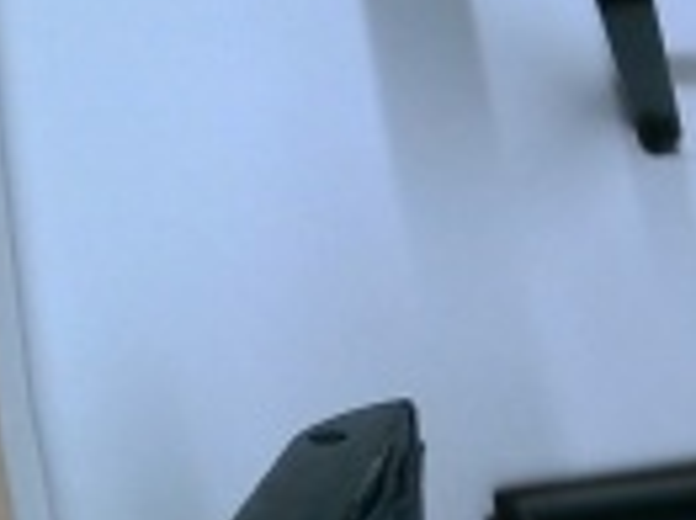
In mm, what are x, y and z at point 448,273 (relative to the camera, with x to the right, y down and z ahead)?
(17, 2, 196)

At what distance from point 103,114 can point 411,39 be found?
0.172 ft

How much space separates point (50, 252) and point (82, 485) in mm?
36

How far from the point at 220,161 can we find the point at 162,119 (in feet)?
0.037

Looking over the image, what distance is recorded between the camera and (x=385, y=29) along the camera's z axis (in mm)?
210

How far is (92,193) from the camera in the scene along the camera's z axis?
197 mm

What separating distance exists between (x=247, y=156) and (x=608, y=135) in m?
0.063

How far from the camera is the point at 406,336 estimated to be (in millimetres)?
192

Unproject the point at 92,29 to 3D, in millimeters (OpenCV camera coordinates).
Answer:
(-39, -36, 205)

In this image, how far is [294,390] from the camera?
189mm

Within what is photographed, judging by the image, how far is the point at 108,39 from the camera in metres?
0.205

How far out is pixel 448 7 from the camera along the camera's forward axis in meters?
0.213

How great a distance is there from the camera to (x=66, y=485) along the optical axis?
18.4 centimetres

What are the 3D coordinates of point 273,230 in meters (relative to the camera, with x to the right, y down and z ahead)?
(-0.011, -0.004, 0.197)

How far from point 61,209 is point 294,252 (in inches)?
1.40

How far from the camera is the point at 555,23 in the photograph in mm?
214

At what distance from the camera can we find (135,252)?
0.195 m
